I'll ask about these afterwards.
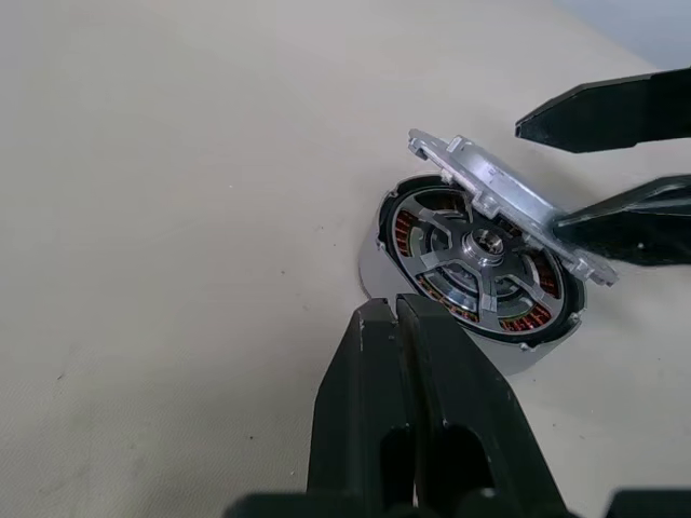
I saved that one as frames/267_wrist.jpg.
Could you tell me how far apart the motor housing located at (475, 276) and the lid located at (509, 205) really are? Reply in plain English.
The motor housing located at (475, 276) and the lid located at (509, 205) sit about 2.8 centimeters from each other.

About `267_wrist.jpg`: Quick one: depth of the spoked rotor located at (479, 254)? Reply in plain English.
The picture puts the spoked rotor located at (479, 254) at a depth of 16.0 centimeters.

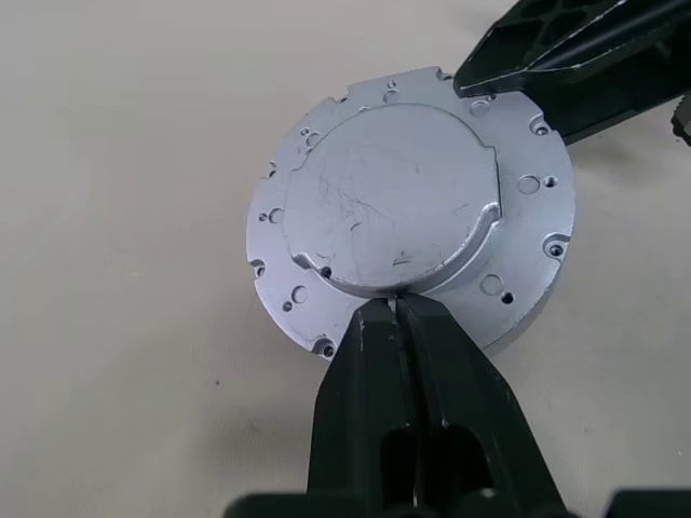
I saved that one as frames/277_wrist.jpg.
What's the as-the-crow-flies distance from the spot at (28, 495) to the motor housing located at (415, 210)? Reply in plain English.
The direct distance between the spot at (28, 495) and the motor housing located at (415, 210) works out to 12.4 centimeters.

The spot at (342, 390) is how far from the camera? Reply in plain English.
From the lens, the spot at (342, 390) is about 6.8 centimeters away.

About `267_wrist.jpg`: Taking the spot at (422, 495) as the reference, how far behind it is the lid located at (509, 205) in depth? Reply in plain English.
How much farther the lid located at (509, 205) is than the spot at (422, 495) from the camera: 8.2 centimeters.

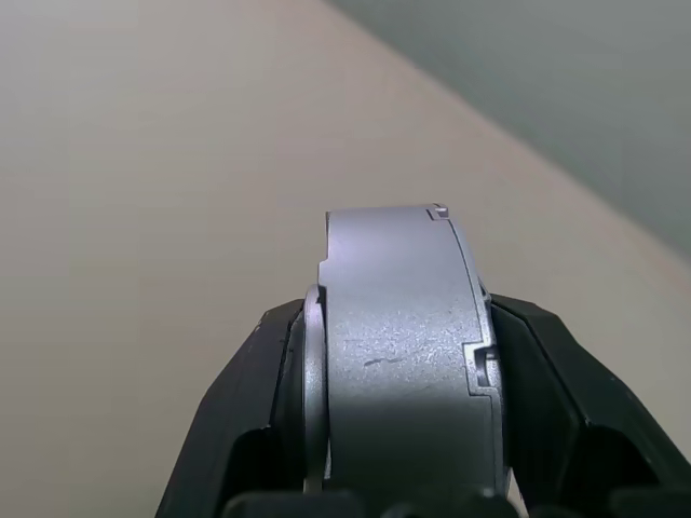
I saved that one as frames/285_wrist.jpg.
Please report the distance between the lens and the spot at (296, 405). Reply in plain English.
The distance between the lens and the spot at (296, 405) is 7.3 centimeters.

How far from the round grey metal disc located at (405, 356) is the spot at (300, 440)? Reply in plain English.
The distance separating the spot at (300, 440) and the round grey metal disc located at (405, 356) is roughly 2.3 centimeters.

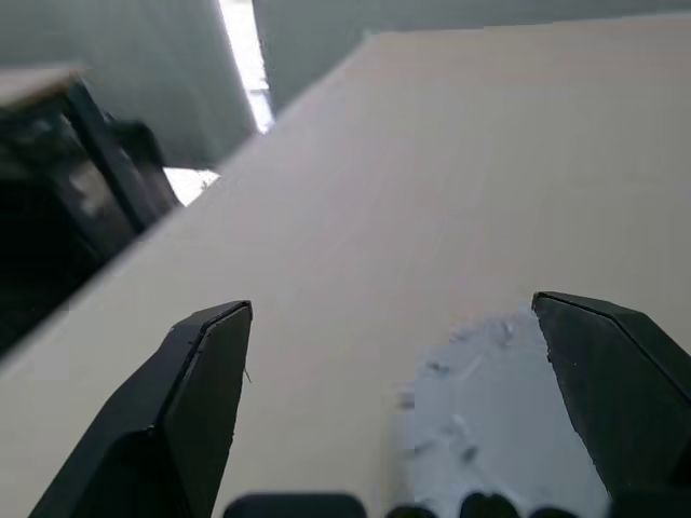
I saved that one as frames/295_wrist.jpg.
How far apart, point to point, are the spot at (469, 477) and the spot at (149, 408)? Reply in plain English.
In the real scene, the spot at (469, 477) and the spot at (149, 408) are separated by 11.8 centimeters, point to point.

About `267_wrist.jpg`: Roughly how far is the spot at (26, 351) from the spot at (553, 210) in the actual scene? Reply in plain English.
Straight-line distance, the spot at (26, 351) to the spot at (553, 210): 17.7 centimeters.

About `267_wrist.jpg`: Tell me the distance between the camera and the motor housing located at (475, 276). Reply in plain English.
The scene depth at the motor housing located at (475, 276) is 15.5 centimeters.

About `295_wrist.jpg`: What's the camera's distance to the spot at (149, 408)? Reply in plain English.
Measured from the camera, the spot at (149, 408) is 6.2 centimeters away.

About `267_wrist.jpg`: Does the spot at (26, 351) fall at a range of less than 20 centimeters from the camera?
Yes.

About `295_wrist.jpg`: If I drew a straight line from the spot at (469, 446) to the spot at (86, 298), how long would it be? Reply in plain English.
The spot at (469, 446) and the spot at (86, 298) sit about 23.0 centimeters from each other.

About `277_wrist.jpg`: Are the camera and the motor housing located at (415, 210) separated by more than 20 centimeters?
No.

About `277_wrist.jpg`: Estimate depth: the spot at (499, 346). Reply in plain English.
From where the picture was taken, the spot at (499, 346) is about 10.4 centimeters away.

